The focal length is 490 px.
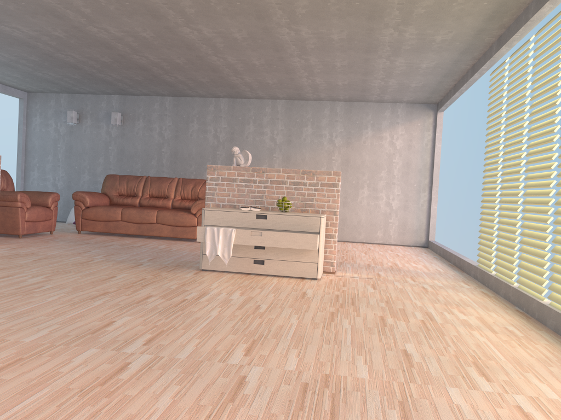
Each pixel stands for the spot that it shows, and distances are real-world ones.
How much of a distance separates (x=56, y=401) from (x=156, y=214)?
18.5 feet

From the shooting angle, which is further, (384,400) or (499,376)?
(499,376)

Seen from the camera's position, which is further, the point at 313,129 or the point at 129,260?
the point at 313,129

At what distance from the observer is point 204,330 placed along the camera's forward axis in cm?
274

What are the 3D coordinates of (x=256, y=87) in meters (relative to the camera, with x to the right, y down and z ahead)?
(-0.39, -1.96, 7.75)

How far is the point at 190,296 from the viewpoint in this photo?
3.60m

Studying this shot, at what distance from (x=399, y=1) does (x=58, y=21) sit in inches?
137

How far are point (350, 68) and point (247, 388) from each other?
5.13 metres

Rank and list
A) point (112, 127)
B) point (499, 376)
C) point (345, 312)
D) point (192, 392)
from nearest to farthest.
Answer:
point (192, 392)
point (499, 376)
point (345, 312)
point (112, 127)

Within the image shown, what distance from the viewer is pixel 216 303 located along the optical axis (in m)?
3.40

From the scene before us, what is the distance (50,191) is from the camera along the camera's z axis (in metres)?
9.38

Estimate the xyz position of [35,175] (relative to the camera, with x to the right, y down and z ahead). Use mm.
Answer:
(-4752, -674, 9417)

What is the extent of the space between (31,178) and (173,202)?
3.53 metres

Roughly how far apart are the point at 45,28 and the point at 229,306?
402cm

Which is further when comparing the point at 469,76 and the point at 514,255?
the point at 469,76

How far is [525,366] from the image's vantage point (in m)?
2.43

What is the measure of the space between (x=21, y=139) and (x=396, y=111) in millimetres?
7066

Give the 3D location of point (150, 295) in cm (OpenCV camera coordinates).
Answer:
(-95, 62, 356)

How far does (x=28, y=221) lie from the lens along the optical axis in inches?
260

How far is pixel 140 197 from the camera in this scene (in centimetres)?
799

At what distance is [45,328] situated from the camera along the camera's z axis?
2.62 metres

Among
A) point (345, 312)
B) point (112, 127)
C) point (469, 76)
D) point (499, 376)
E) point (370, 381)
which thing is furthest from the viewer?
point (112, 127)

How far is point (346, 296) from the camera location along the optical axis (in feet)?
12.8
